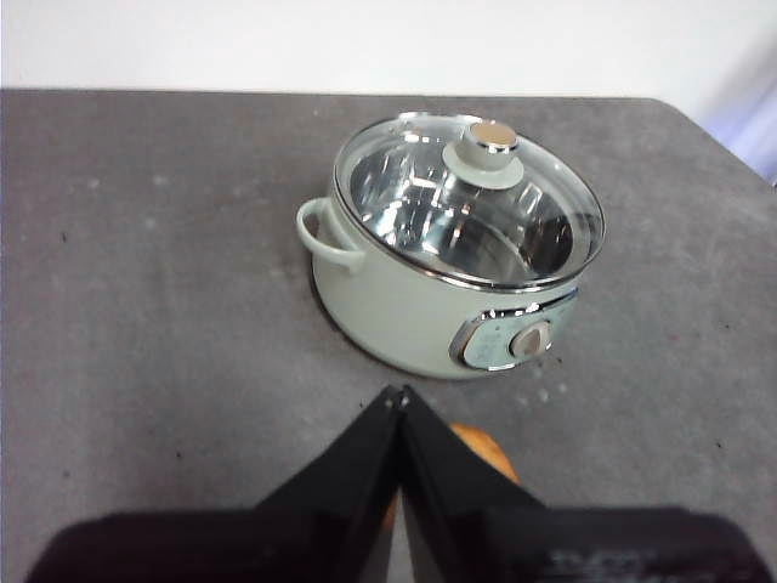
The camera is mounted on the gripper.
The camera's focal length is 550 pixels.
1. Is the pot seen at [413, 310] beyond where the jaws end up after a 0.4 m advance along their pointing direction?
No
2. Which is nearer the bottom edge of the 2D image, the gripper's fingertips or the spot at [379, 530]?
The spot at [379, 530]
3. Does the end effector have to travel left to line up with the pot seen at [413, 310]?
No
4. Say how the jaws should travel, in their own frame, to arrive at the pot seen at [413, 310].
0.012 m to the right; 0.090 m down; 0.278 m forward
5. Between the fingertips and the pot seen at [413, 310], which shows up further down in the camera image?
The fingertips
